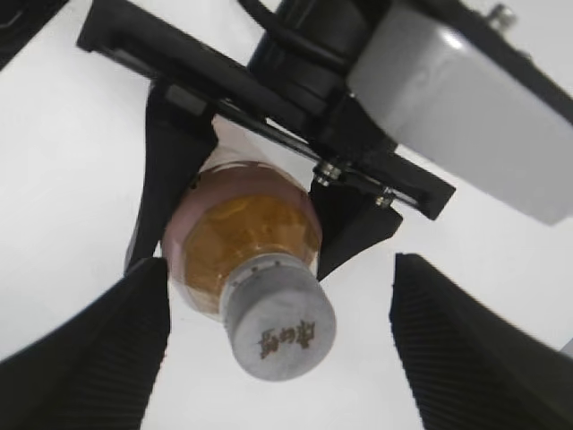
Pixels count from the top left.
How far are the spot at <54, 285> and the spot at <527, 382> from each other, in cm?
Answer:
about 32.1 cm
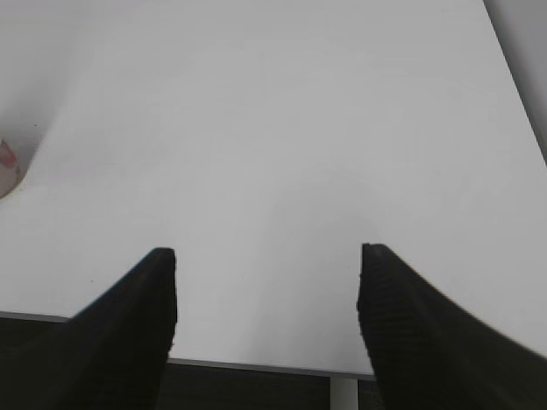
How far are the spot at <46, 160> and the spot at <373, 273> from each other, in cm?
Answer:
about 42.0 cm
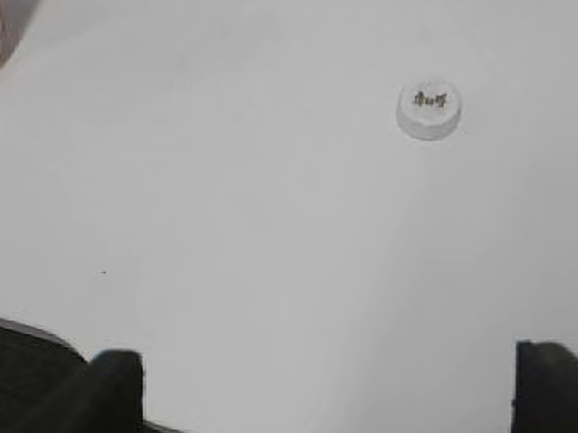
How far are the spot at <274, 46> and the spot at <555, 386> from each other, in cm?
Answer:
about 34.0 cm
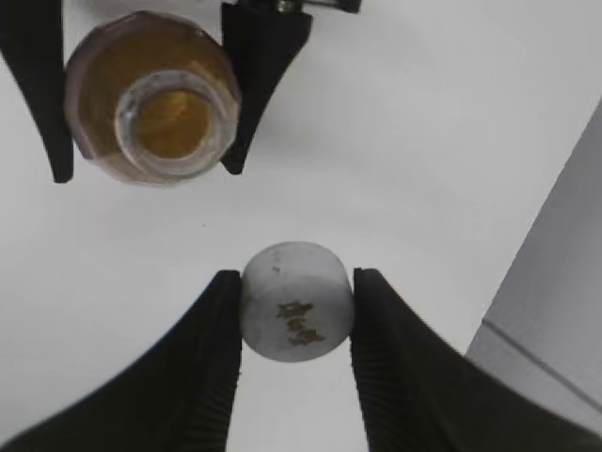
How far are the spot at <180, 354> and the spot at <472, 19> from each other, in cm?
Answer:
about 39.2 cm
